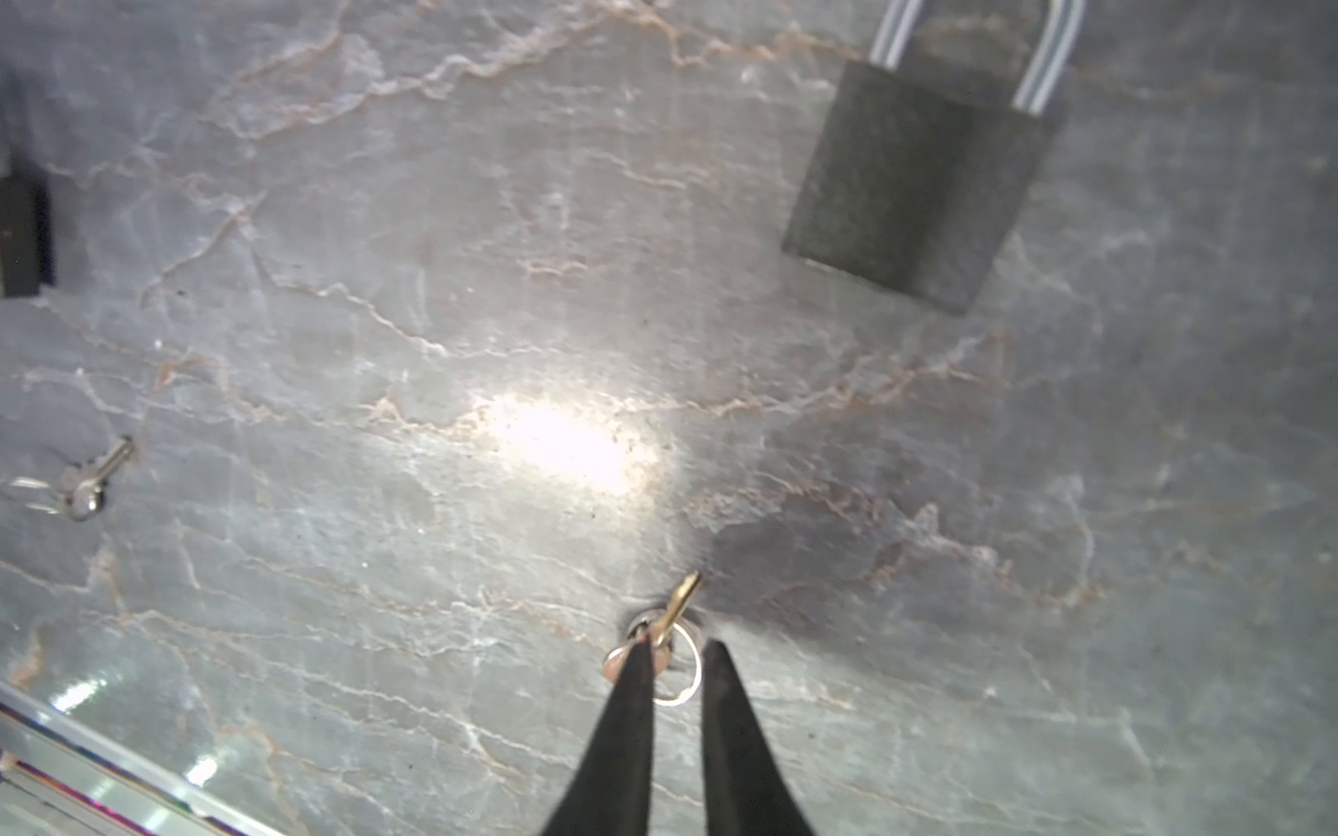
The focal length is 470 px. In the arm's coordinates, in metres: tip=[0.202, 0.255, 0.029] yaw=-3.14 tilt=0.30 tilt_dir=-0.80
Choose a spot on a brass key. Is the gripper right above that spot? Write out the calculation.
Brass key: at (665, 623)
Spot straight below the gripper: (687, 610)
Error right in the picture ≈ -0.005 m
Error up in the picture ≈ -0.004 m
Picture right, in the arm's axes = (cos(yaw), sin(yaw)) = (cos(-3.14), sin(-3.14)) = (-1.000, -0.002)
Picture up, in the arm's axes = (-sin(yaw), cos(yaw)) = (0.002, -1.000)
Move = error right · picture right + error up · picture up = -0.005 · (-1.000, -0.002) + (-0.004) · (0.002, -1.000) = (0.005, 0.004) m
Goal = tip + move = (0.202, 0.255) + (0.005, 0.004) = (0.207, 0.259) m
Distance to move = √(0.005² + 0.004²) = 0.006 m
Lined up (within 0.02 m)? 0.006 < 0.02, so yes
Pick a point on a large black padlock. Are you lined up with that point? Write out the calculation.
Large black padlock: at (920, 182)
Spot straight below the gripper: (687, 610)
Error right in the picture ≈ 0.037 m
Error up in the picture ≈ 0.085 m
Picture right, in the arm's axes = (cos(yaw), sin(yaw)) = (cos(-3.14), sin(-3.14)) = (-1.000, -0.002)
Picture up, in the arm's axes = (-sin(yaw), cos(yaw)) = (0.002, -1.000)
Move = error right · picture right + error up · picture up = 0.037 · (-1.000, -0.002) + 0.085 · (0.002, -1.000) = (-0.037, -0.085) m
Goal = tip + move = (0.202, 0.255) + (-0.037, -0.085) = (0.165, 0.170) m
Distance to move = √((-0.037)² + (-0.085)²) = 0.093 m
Lined up (within 0.02 m)? 0.093 ≥ 0.02, so no
